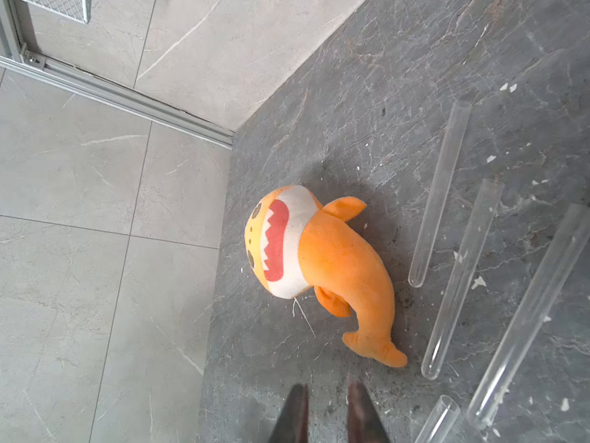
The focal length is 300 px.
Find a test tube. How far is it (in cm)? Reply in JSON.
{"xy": [580, 218], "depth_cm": 17.9}
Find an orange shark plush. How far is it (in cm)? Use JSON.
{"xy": [306, 249], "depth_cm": 28.8}
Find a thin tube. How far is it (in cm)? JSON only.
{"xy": [458, 120], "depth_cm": 25.7}
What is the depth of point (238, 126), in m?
0.779
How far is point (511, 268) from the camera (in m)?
0.208
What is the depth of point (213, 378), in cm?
60.7
